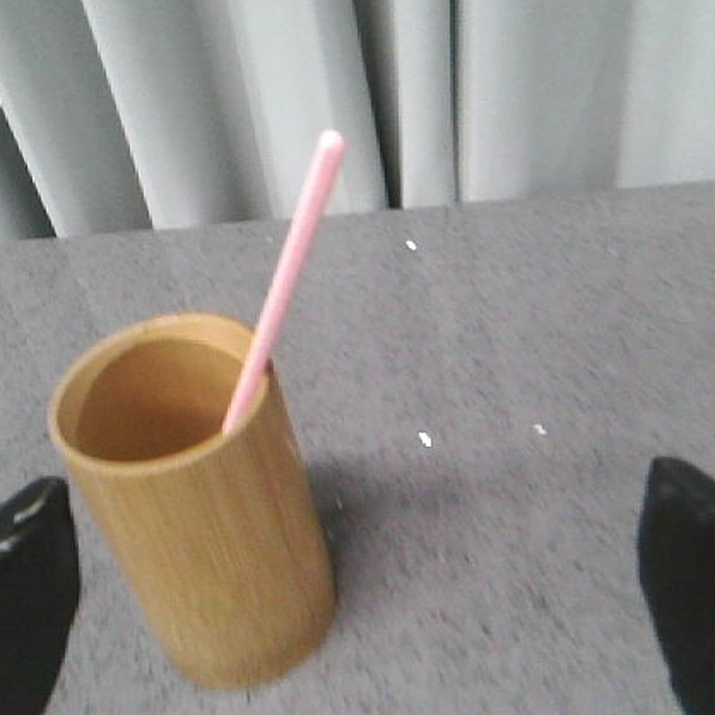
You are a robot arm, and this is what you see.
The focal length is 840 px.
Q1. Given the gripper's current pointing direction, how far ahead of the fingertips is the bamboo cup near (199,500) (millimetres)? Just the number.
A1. 135

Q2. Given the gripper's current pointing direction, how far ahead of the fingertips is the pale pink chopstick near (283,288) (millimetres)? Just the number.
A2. 158

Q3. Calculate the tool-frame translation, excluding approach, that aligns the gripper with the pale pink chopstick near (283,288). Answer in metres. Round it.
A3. 0.03 left, 0.02 down

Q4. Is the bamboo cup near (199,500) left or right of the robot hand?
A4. left

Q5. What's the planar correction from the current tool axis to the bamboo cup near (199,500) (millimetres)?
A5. 54 left, 86 down

